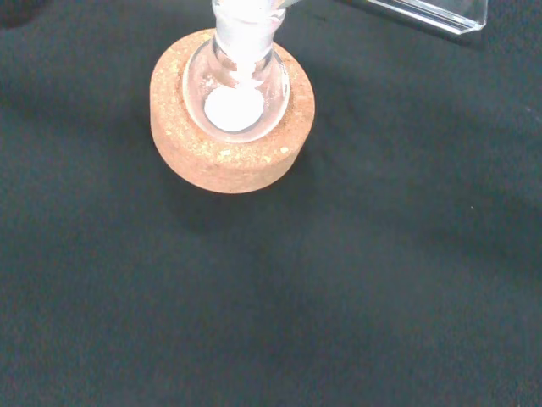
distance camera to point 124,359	22 centimeters
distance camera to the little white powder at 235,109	24 centimeters
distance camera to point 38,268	23 centimeters
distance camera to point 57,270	23 centimeters
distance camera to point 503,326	26 centimeters
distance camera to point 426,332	25 centimeters
